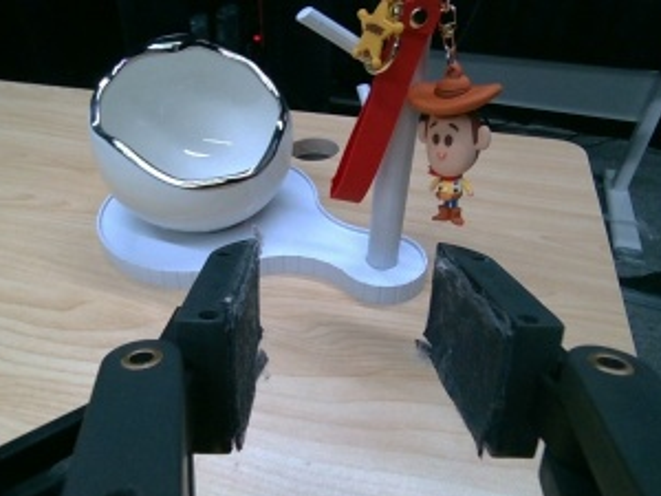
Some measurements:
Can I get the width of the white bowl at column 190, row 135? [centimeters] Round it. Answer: around 12 cm
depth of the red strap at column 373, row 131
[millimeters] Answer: around 228 mm
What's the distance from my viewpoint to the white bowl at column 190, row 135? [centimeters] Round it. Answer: around 37 cm
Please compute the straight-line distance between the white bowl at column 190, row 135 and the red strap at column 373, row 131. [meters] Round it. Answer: around 0.19 m
